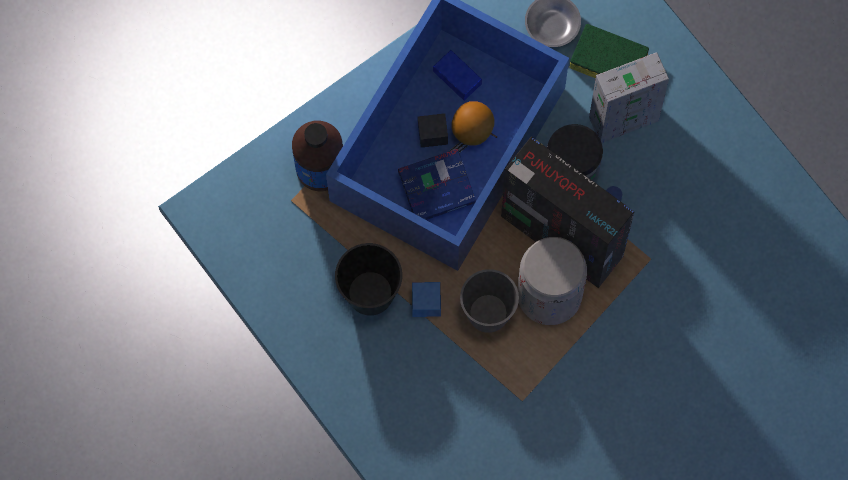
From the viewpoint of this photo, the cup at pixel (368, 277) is 3.49 m away.
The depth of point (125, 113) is 4.48 m.
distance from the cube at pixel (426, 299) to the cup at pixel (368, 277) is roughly 0.09 m
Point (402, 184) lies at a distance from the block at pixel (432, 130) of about 0.08 m.
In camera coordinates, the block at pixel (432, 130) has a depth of 3.51 m.
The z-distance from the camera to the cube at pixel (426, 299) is 3.45 m.
